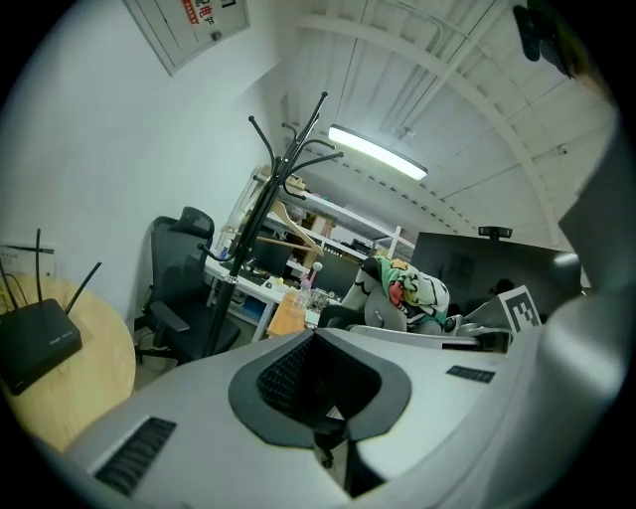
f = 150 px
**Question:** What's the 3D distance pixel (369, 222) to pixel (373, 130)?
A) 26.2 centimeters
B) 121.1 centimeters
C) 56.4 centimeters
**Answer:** B

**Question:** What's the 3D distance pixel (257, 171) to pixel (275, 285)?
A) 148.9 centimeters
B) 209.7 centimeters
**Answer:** A

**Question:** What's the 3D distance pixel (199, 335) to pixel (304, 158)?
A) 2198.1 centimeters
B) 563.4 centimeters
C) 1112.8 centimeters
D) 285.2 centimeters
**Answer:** D

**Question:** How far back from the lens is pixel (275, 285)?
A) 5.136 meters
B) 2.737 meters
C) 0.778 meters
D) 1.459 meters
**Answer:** D

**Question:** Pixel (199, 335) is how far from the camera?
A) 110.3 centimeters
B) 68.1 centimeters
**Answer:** B

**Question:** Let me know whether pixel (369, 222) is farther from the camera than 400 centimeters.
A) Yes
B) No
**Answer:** B

